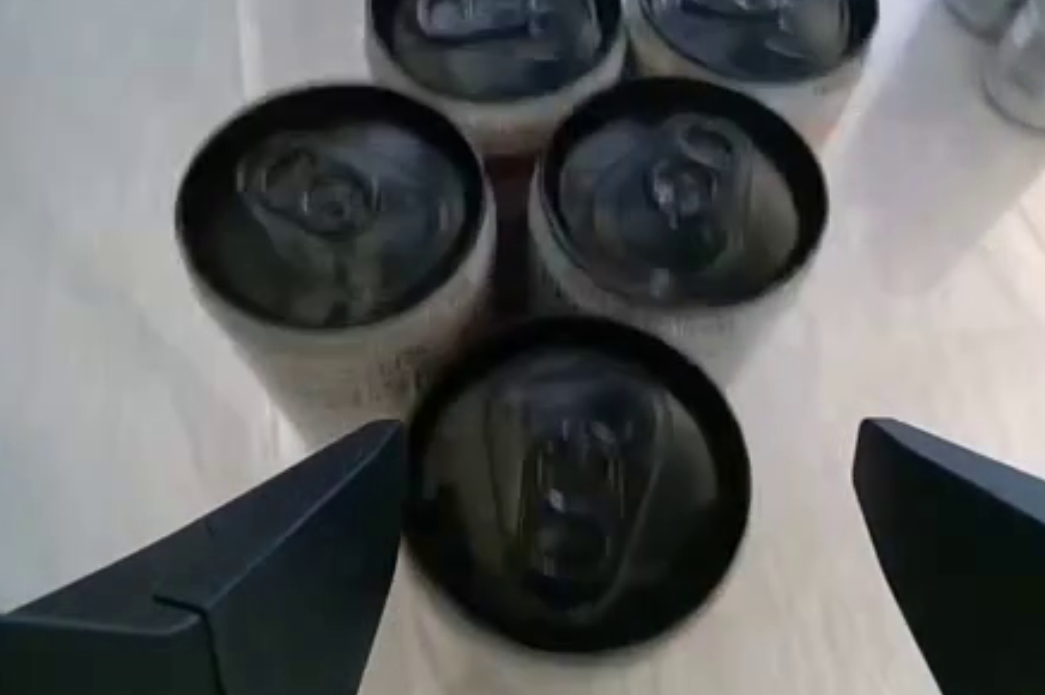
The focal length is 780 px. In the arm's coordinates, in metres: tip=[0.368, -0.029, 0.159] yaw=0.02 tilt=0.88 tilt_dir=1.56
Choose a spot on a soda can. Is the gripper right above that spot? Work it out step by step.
Soda can: pixel (331, 204)
Going straight down, the gripper lands at: (632, 482)
Gap right in the image ≈ -0.055 m
Gap up in the image ≈ 0.054 m
Image right, in the arm's axes = (cos(yaw), sin(yaw)) = (cos(0.02), sin(0.02)) = (1.000, 0.020)
Image up, in the arm's axes = (-sin(yaw), cos(yaw)) = (-0.020, 1.000)
Move = gap right * image right + gap up * image up = -0.055 * (1.000, 0.020) + 0.054 * (-0.020, 1.000) = (-0.056, 0.053) m
New position = tip + move = (0.368, -0.029) + (-0.056, 0.053) = (0.312, 0.024) m
Length of the move = sqrt((-0.056)^2 + 0.053^2) = 0.077 m
Lined up (within 0.02 m)? 0.077 >= 0.02, so no
